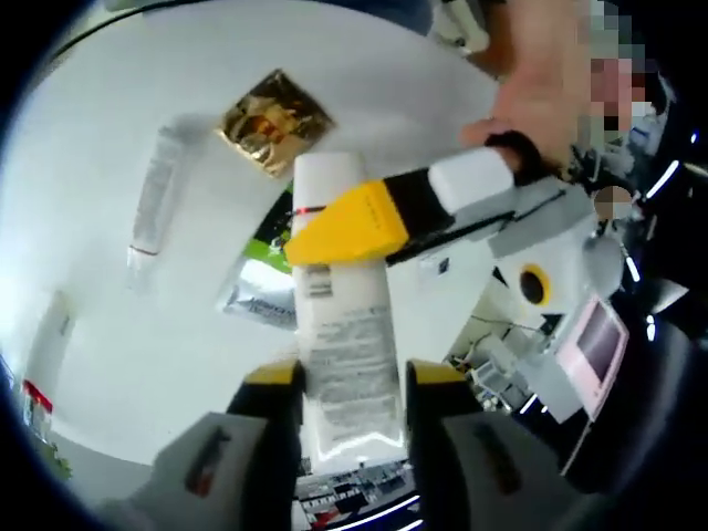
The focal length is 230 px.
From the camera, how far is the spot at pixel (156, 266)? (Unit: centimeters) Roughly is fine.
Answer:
14 cm
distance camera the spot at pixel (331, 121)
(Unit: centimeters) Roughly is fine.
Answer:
15 cm
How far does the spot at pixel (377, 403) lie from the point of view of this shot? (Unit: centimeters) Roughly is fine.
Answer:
10 cm
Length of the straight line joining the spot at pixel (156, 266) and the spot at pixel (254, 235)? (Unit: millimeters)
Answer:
94 mm
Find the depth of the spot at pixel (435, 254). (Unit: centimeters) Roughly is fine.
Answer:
28 cm
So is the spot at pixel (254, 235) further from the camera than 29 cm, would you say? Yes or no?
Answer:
no
